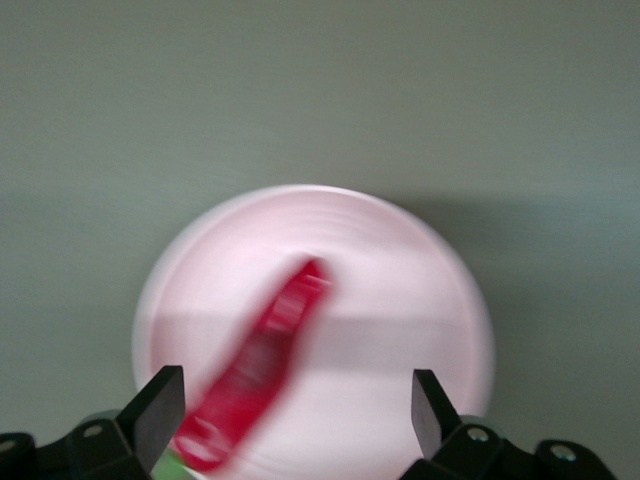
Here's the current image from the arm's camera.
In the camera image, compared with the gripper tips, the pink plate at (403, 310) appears higher.
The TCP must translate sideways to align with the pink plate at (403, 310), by 0.058m to the right.
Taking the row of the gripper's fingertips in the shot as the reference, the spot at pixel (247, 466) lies below it.
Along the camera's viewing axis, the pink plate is 0.232m out.
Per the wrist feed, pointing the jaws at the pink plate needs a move up.
